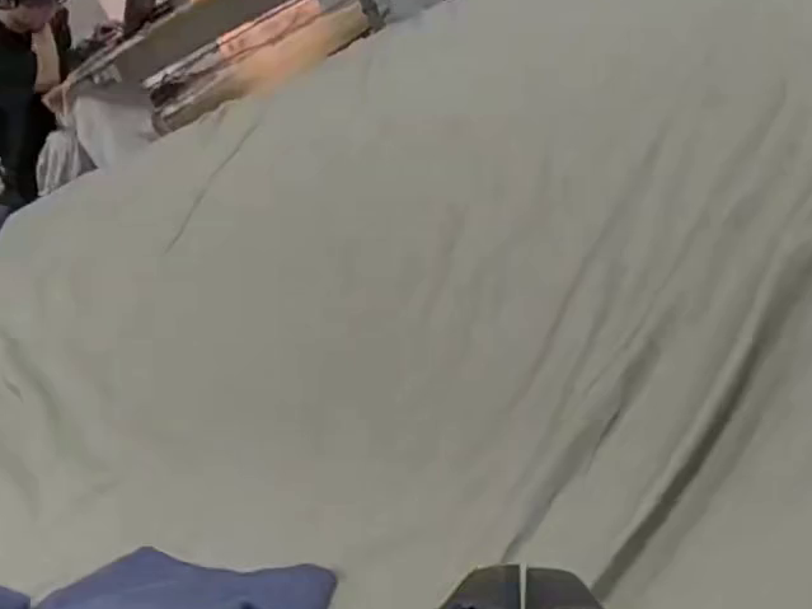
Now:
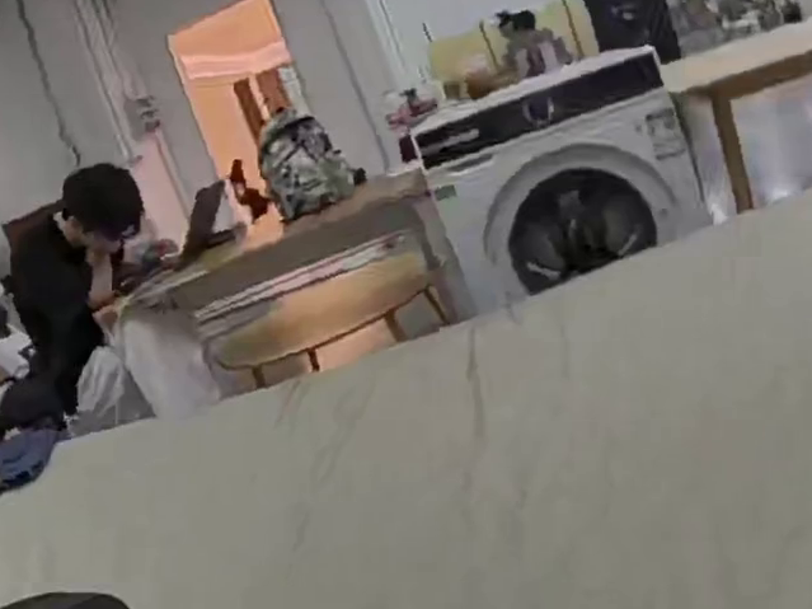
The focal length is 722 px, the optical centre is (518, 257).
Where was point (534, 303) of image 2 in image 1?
[438, 9]
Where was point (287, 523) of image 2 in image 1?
[183, 210]
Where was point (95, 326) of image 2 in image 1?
[46, 109]
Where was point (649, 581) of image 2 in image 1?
[473, 186]
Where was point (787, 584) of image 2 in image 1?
[598, 173]
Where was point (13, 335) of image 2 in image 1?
out of view
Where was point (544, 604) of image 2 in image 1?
[376, 219]
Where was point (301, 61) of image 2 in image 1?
out of view
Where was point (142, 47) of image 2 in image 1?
out of view
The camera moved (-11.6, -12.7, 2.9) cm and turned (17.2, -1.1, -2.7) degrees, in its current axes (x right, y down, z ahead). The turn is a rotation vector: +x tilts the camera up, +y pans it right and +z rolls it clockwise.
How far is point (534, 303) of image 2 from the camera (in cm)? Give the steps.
Match in image 1: (438, 9)
Lens distortion: too large to triangulate
Depth ≈ 111.0 cm
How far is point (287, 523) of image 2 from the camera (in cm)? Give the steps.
Match in image 1: (183, 210)
Lens distortion: too large to triangulate
Depth ≈ 71.0 cm
